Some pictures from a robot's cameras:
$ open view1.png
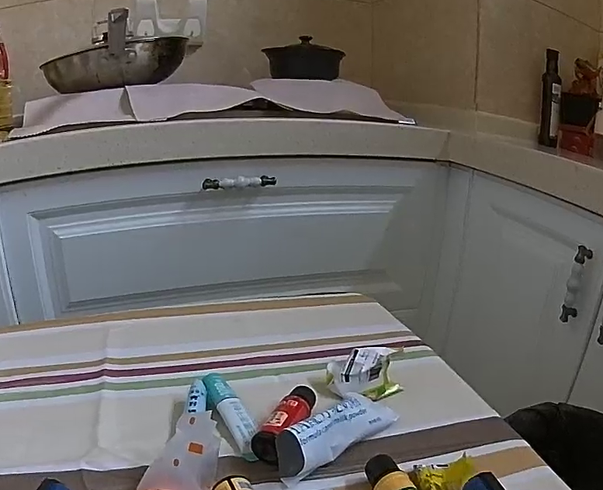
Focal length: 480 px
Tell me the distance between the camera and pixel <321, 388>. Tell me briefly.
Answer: The camera sees pixel <321, 388> at a depth of 36.2 cm.
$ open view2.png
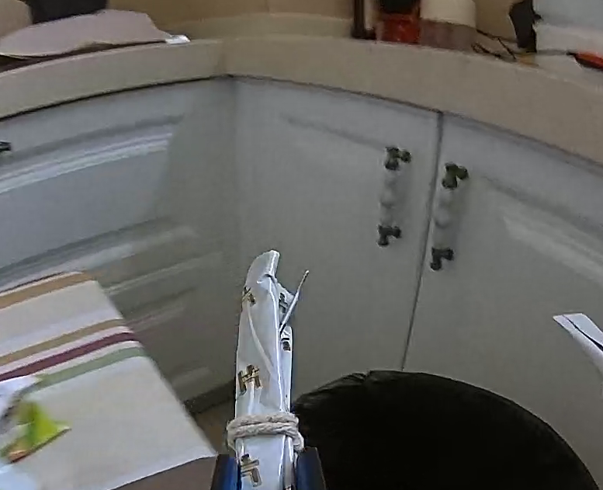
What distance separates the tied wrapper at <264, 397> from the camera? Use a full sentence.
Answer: The estimated depth of the tied wrapper at <264, 397> from the camera is 12.2 cm.
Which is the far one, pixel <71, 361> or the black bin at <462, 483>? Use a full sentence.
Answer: When pixel <71, 361> and the black bin at <462, 483> are compared by camera distance, the farther is the black bin at <462, 483>.
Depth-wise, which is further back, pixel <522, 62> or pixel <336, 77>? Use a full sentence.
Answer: Of pixel <522, 62> and pixel <336, 77>, the more distant from the viewpoint is pixel <522, 62>.
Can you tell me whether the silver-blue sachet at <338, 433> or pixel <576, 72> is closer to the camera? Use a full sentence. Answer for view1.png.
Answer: Between pixel <576, 72> and the silver-blue sachet at <338, 433>, the nearer to the camera turns out to be the silver-blue sachet at <338, 433>.
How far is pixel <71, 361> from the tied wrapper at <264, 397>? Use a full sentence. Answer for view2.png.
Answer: The real-world distance between pixel <71, 361> and the tied wrapper at <264, 397> is approximately 20.6 cm.
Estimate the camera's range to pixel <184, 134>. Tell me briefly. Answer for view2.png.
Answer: The depth of pixel <184, 134> is 73.3 cm.
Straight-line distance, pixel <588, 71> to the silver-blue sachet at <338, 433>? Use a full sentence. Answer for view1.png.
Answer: The distance separating pixel <588, 71> and the silver-blue sachet at <338, 433> is roughly 106.8 cm.
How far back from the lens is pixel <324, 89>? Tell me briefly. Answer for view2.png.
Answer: The z-distance from the camera to pixel <324, 89> is 59.5 cm.
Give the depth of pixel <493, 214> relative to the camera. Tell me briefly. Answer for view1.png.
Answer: In camera coordinates, pixel <493, 214> has a depth of 80.6 cm.
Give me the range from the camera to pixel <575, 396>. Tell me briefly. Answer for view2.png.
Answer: From the lens, pixel <575, 396> is about 40.3 cm away.
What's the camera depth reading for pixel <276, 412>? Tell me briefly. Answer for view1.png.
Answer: The depth at pixel <276, 412> is 29.4 cm.
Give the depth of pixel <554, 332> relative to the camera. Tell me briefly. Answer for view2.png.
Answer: Looking through the camera, pixel <554, 332> is about 41.5 cm away.
